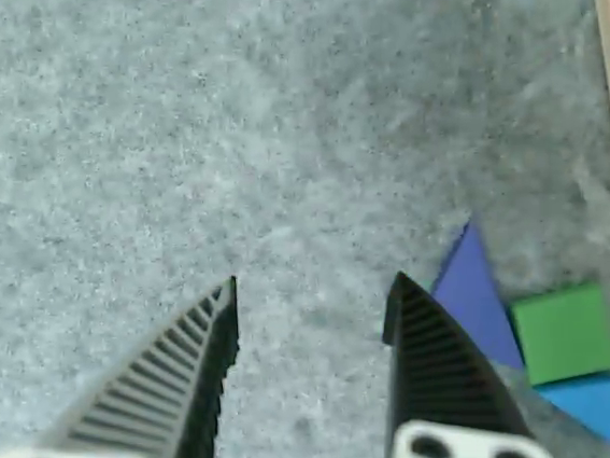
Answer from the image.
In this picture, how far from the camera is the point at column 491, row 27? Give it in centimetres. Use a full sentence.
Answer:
The distance between the lens and the point at column 491, row 27 is 18.6 centimetres.
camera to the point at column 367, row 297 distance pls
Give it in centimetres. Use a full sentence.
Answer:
From the viewpoint of this photo, the point at column 367, row 297 is 21.4 centimetres away.
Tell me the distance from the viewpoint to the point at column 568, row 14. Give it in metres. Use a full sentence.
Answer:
Seen from the camera, the point at column 568, row 14 lies at a depth of 0.185 metres.
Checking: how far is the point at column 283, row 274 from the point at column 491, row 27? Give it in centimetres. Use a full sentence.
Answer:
Between the point at column 283, row 274 and the point at column 491, row 27, the distance is 12.5 centimetres.
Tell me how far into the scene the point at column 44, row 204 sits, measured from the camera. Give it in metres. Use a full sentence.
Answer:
The point at column 44, row 204 is at a depth of 0.221 metres.
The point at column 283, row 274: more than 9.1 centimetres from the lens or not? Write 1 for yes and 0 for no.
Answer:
1
